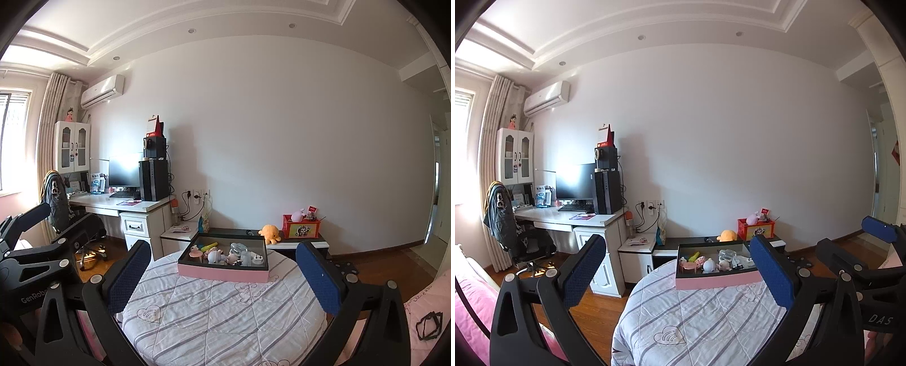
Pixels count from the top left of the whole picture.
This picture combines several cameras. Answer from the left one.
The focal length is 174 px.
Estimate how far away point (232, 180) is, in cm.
165.7
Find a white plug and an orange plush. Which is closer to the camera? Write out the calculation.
White plug: pixel (258, 257), depth ≈ 51.1 cm
Orange plush: pixel (269, 232), depth ≈ 136.8 cm
Compare the depths: 51.1 < 136.8
Answer: white plug
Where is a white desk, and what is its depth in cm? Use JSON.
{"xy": [118, 204], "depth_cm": 135.1}
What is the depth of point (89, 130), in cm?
188.3
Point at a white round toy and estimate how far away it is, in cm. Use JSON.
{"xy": [215, 256], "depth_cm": 51.7}
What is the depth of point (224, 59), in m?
1.49
